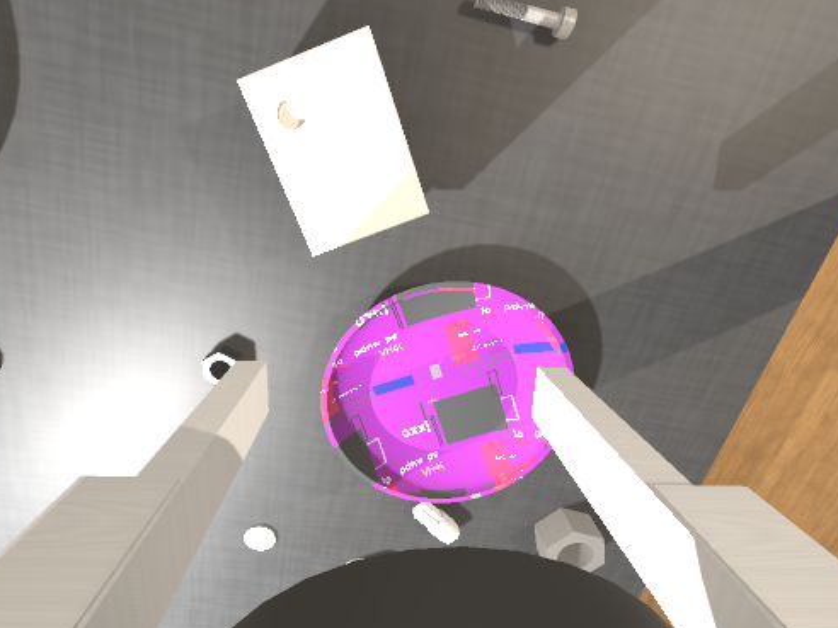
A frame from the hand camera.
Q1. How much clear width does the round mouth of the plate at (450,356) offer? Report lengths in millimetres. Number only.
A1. 137

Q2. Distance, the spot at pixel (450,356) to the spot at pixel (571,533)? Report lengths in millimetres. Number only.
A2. 145

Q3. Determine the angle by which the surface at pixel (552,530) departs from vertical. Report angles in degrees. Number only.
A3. 0

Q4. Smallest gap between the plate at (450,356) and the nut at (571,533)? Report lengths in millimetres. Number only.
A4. 57

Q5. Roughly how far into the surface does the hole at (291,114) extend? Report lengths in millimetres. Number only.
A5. 4

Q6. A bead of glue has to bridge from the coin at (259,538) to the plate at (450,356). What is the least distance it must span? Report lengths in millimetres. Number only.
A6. 86

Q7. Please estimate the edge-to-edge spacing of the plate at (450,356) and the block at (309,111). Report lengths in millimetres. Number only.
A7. 37

